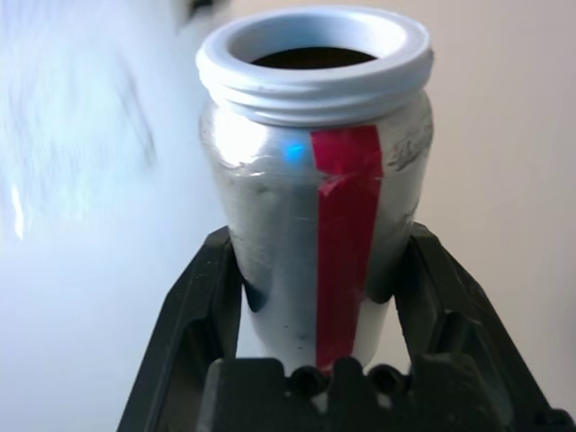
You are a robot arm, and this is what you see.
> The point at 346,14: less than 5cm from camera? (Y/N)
N
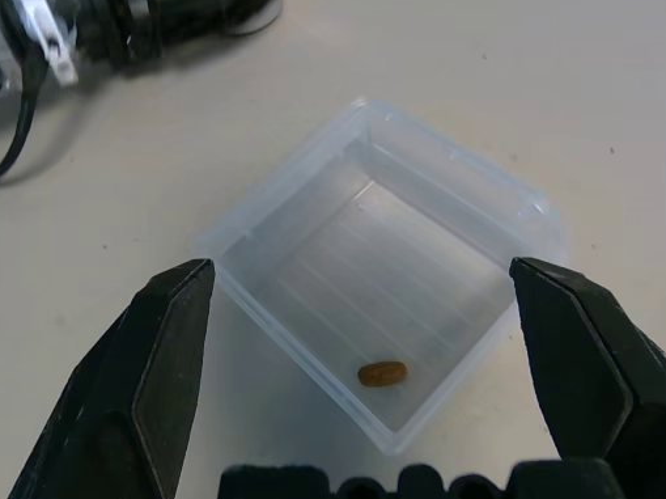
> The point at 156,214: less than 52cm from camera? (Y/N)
Y
